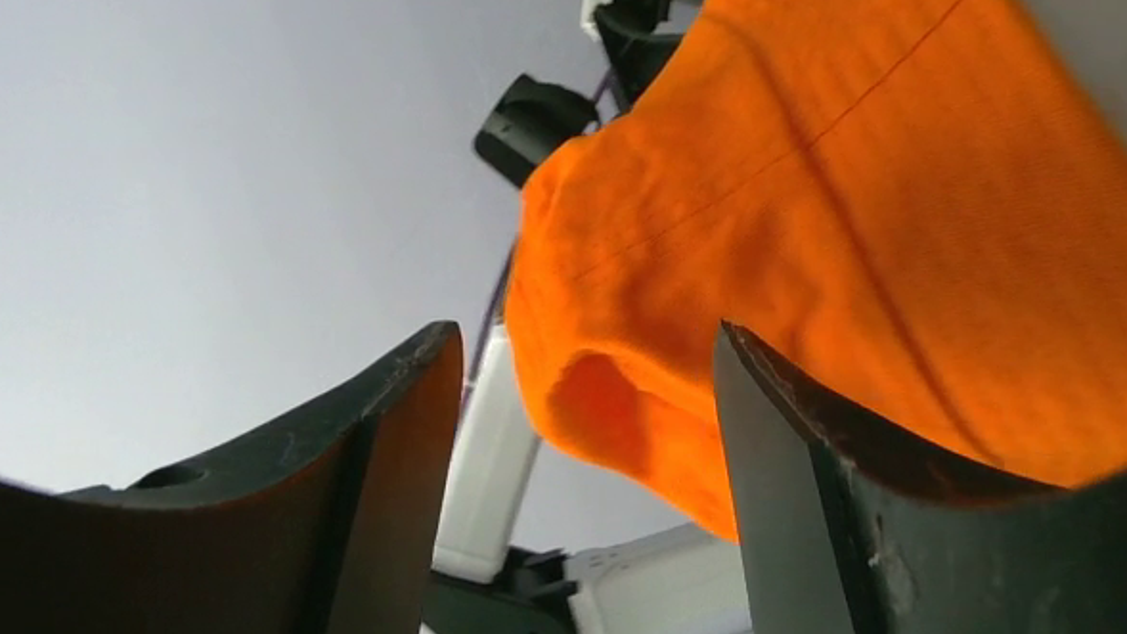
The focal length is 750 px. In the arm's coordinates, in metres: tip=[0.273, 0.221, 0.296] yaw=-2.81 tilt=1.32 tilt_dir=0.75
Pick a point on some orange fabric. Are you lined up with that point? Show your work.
Orange fabric: at (863, 171)
Where the gripper would land if lowered vertically: (1006, 221)
Error right in the picture ≈ -0.024 m
Error up in the picture ≈ -0.017 m (as if seen from straight overhead; perspective puts the point's pixel above the landing spot)
Picture right, in the arm's axes = (cos(yaw), sin(yaw)) = (cos(-2.81), sin(-2.81)) = (-0.946, -0.326)
Picture up, in the arm's axes = (-sin(yaw), cos(yaw)) = (0.326, -0.946)
Move = error right * picture right + error up * picture up = -0.024 * (-0.946, -0.326) + (-0.017) * (0.326, -0.946) = (0.017, 0.024) m
Goal = tip + move = (0.273, 0.221) + (0.017, 0.024) = (0.290, 0.245) m
Distance to move = sqrt(0.017^2 + 0.024^2) = 0.029 m
Lined up (within 0.02 m)? 0.029 >= 0.02, so no
